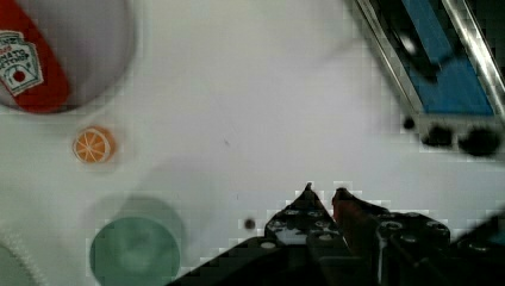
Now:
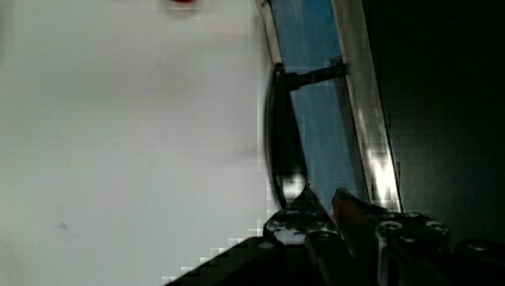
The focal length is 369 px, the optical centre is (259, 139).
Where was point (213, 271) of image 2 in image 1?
on the gripper
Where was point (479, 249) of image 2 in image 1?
on the gripper
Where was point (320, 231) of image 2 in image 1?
on the gripper
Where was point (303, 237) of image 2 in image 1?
on the gripper
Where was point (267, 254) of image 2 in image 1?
on the gripper
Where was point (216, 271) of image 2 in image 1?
on the gripper
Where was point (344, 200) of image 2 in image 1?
on the gripper
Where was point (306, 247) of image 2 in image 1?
on the gripper
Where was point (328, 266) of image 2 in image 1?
on the gripper
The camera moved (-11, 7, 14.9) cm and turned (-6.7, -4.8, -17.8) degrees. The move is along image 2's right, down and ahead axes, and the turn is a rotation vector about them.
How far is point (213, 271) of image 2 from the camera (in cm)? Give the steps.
Same point in image 1: it moves with the camera, so can't triangulate
Depth: about 9.4 cm
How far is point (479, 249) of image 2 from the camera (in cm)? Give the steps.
Same point in image 1: it moves with the camera, so can't triangulate
Depth: about 10.8 cm
